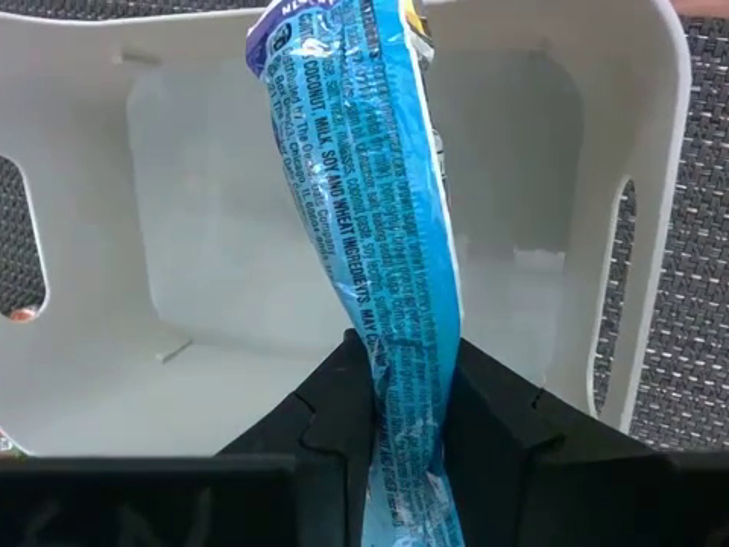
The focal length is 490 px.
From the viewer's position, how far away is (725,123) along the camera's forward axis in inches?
5.84

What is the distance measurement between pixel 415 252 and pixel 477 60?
0.114m

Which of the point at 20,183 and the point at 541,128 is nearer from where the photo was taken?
the point at 541,128

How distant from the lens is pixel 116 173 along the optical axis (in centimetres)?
20.9

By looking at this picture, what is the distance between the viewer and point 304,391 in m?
0.075

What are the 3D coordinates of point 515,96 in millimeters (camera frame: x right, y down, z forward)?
(50, -59, 164)

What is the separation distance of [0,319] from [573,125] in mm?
206

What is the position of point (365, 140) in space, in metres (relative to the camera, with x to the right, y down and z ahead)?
(0.000, -0.021, 0.077)

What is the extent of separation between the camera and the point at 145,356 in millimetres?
223

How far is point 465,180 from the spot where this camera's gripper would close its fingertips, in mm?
89

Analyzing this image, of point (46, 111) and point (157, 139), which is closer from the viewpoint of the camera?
point (46, 111)

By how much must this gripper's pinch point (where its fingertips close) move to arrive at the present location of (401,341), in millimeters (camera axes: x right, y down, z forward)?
(-5, -7, -27)

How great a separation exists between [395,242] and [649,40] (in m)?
0.064

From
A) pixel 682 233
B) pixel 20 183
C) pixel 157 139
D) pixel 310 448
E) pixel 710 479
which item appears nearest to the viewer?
pixel 710 479

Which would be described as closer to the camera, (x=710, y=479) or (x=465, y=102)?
(x=710, y=479)

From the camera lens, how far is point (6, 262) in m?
0.266

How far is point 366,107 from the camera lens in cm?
7.6

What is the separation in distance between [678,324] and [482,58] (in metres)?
0.113

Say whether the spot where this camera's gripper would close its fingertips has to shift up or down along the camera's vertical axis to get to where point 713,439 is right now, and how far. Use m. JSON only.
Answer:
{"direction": "down", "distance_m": 0.041}

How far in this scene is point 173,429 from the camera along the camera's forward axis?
18.9 centimetres

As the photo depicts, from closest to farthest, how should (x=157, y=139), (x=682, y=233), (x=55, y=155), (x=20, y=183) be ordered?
(x=682, y=233), (x=55, y=155), (x=157, y=139), (x=20, y=183)

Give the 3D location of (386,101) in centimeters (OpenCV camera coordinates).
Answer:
(0.3, -2.6, 7.5)

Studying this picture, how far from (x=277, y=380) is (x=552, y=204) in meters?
0.135

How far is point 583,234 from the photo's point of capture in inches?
6.62

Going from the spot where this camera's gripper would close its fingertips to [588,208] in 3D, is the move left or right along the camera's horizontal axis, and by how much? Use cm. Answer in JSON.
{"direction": "right", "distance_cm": 6.4}

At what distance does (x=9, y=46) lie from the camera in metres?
0.153

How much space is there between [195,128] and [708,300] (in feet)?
0.664
